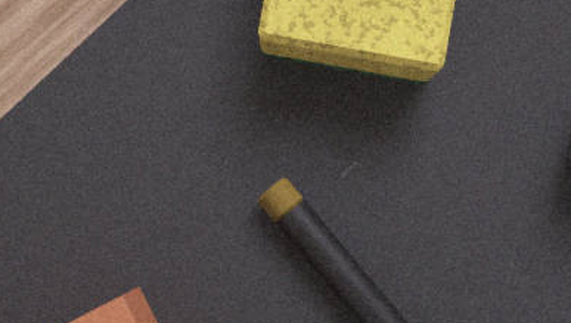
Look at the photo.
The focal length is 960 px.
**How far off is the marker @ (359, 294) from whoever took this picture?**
30.2 centimeters

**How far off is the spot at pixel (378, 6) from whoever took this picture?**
28.5 centimeters

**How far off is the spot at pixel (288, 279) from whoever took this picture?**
31.4 centimeters

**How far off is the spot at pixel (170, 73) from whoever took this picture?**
31.8 centimeters

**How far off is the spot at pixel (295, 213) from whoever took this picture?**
30.3 centimeters

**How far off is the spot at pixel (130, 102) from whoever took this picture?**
31.7 centimeters

